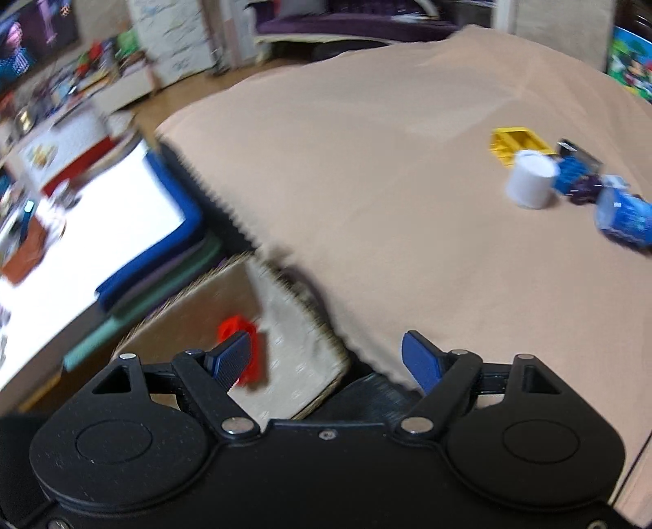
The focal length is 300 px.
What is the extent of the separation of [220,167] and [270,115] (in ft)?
0.468

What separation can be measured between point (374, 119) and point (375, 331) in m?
0.311

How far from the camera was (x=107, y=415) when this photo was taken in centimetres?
5.2

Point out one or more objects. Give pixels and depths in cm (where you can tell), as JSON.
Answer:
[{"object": "basket", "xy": [285, 366], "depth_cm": 35.1}, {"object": "red toy", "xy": [254, 363]}]

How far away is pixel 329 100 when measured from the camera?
48.2 cm

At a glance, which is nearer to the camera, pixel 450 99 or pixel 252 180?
pixel 252 180

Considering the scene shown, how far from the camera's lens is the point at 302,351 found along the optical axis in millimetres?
343

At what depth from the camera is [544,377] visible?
0.074 metres

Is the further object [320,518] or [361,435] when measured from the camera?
[361,435]

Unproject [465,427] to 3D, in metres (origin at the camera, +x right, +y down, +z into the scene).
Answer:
(0.030, 0.036, 0.056)

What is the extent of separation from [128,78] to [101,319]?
7.795 ft

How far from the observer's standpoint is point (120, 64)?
5.253 ft

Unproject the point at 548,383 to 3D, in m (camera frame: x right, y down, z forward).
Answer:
(0.068, 0.036, 0.071)

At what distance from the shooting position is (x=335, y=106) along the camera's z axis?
1.494ft

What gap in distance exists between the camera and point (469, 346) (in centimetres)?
21.2

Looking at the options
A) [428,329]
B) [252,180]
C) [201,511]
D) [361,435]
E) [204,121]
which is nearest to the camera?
[201,511]

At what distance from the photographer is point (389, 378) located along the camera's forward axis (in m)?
0.247

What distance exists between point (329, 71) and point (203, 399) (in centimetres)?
75.7
